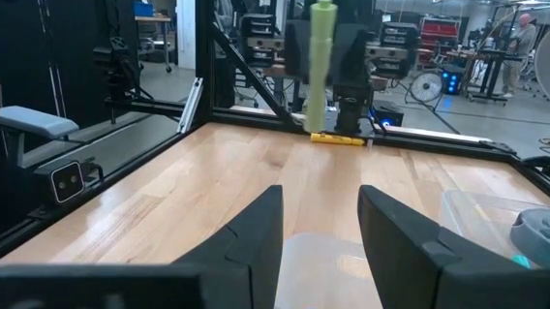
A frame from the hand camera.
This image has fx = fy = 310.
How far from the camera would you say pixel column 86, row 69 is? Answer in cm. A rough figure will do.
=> Somewhere near 227 centimeters.
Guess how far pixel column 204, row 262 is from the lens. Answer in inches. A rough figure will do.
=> About 2 inches.
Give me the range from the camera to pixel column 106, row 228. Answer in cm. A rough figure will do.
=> About 39 centimeters.
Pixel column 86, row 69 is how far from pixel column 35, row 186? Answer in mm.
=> roughly 2247 millimeters
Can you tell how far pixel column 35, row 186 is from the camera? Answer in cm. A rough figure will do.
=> Pixel column 35, row 186 sits about 40 centimeters away.
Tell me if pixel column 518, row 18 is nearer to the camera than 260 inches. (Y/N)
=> Y
